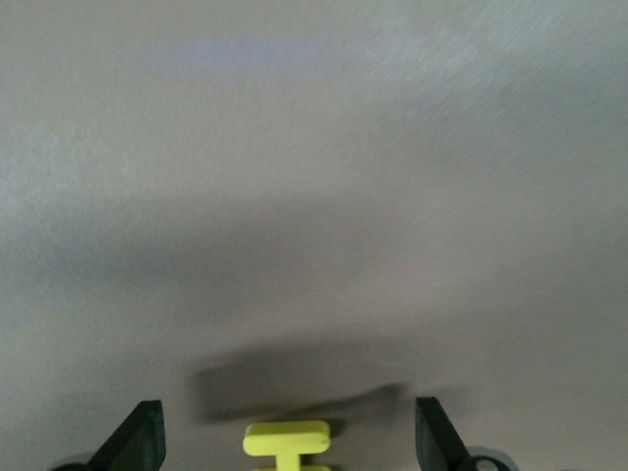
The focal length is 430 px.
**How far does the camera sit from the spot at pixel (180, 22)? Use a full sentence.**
Relative to the camera, the spot at pixel (180, 22) sits at a depth of 5.3 inches.

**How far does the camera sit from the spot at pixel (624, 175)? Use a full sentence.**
Relative to the camera, the spot at pixel (624, 175) sits at a depth of 5.6 inches.

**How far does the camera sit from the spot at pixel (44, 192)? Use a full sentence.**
Relative to the camera, the spot at pixel (44, 192) sits at a depth of 5.7 inches.

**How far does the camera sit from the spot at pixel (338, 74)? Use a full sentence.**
Relative to the camera, the spot at pixel (338, 74) sits at a depth of 5.4 inches.

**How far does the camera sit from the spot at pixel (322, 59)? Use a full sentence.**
Relative to the camera, the spot at pixel (322, 59) sits at a depth of 5.4 inches.

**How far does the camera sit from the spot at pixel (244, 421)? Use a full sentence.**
Relative to the camera, the spot at pixel (244, 421) sits at a depth of 6.3 inches.

